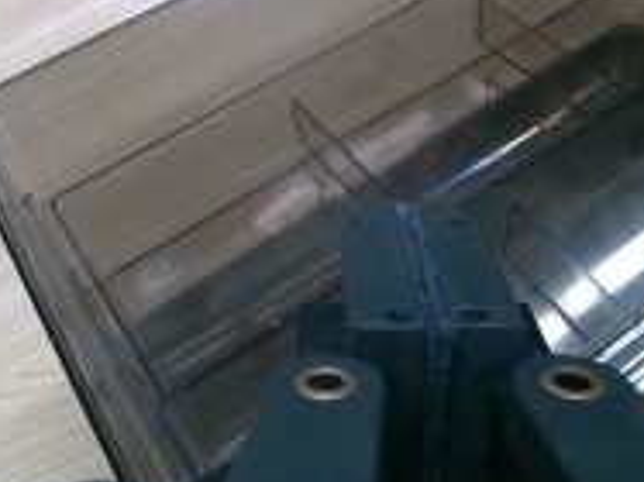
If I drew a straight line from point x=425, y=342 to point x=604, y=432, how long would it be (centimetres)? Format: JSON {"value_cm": 2.3}
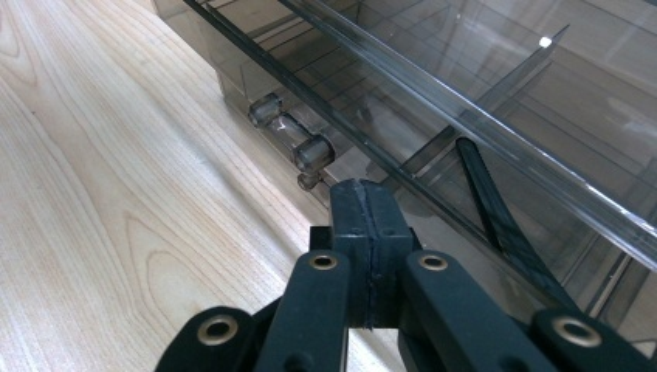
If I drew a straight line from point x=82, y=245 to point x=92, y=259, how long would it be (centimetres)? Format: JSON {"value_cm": 1.1}
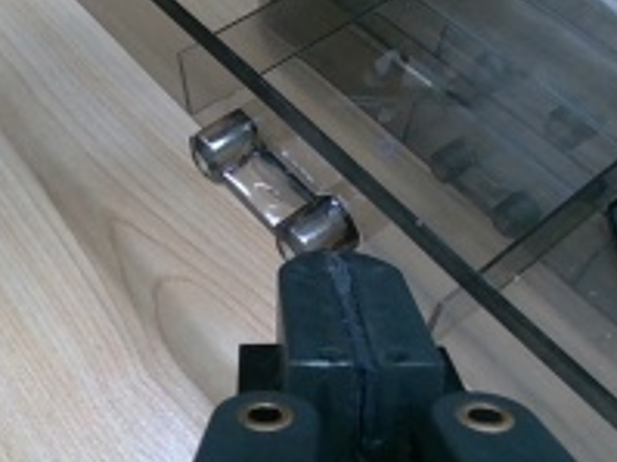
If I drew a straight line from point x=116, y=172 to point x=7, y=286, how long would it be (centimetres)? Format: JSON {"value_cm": 5.2}
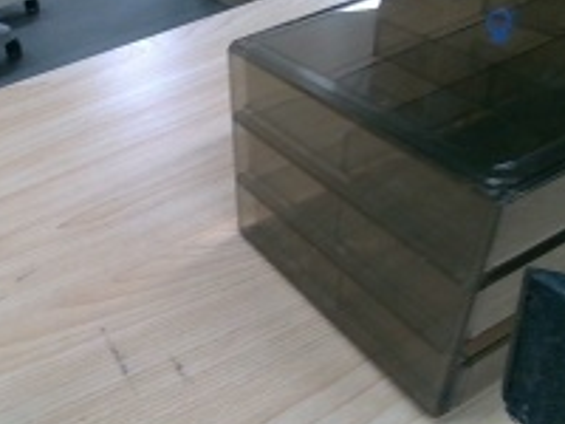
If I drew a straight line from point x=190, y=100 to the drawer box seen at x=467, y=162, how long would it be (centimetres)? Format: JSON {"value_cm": 27.0}
